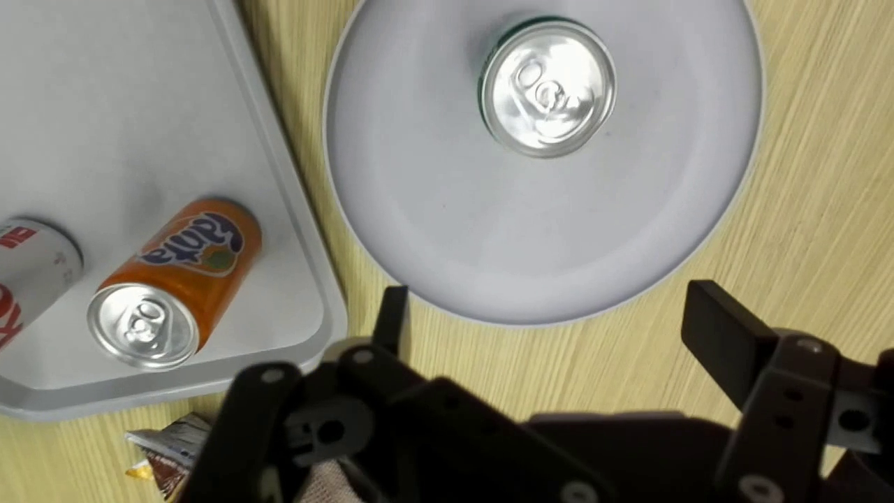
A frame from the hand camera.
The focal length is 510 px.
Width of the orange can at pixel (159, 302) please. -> about 0.055 meters
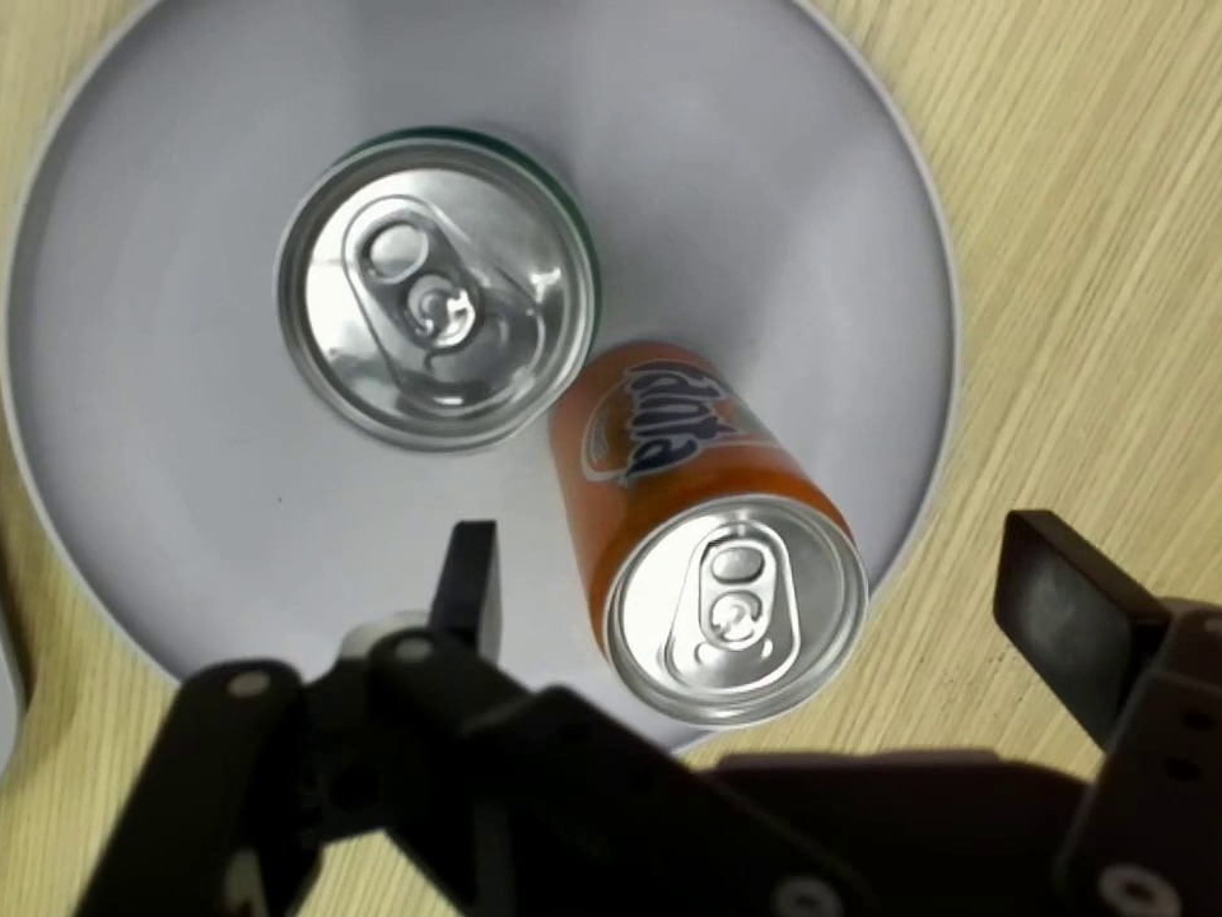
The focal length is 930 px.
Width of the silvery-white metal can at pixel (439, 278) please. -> about 0.053 meters
